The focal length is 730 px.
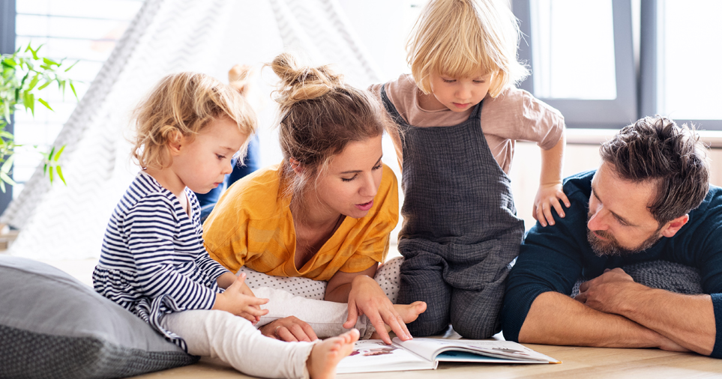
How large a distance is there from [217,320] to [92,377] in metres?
0.21

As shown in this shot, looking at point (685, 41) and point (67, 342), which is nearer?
point (67, 342)

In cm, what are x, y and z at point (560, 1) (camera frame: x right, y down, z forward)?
(91, -86, 327)

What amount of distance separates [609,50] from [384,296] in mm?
2169

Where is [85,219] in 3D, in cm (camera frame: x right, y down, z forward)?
(-96, 11, 258)

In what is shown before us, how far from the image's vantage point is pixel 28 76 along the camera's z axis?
2.44 meters

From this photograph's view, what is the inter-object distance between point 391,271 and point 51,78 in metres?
1.55

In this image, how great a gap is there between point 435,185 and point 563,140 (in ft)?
1.07

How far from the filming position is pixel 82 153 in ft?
8.50

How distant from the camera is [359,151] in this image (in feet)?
4.65

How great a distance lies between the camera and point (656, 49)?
2943 millimetres

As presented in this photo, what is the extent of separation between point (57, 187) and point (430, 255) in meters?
1.54

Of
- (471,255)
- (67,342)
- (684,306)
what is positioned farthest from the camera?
(471,255)

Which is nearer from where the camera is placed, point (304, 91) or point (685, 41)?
point (304, 91)

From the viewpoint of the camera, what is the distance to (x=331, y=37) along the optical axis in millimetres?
2835

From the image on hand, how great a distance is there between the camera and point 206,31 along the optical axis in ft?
9.10

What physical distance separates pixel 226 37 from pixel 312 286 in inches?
62.8

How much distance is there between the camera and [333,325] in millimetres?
1434

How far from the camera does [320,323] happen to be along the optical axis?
4.69 ft

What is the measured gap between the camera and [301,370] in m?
1.13

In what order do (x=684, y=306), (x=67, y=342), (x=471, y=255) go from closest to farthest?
(x=67, y=342) → (x=684, y=306) → (x=471, y=255)

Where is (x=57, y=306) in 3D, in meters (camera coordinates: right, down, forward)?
(-0.45, 0.18, 1.11)

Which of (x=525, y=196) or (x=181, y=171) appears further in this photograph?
(x=525, y=196)
